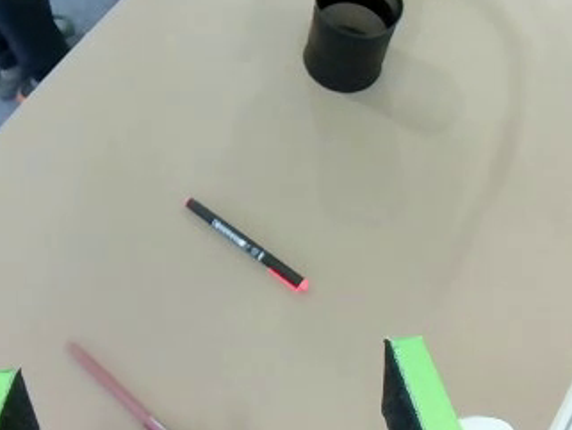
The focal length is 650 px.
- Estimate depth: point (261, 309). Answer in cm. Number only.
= 57
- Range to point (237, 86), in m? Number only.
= 0.64
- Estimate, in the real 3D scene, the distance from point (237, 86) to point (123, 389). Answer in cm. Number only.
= 31
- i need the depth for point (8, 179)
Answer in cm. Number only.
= 59
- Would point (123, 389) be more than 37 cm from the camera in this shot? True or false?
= True.
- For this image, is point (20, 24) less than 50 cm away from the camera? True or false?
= False.
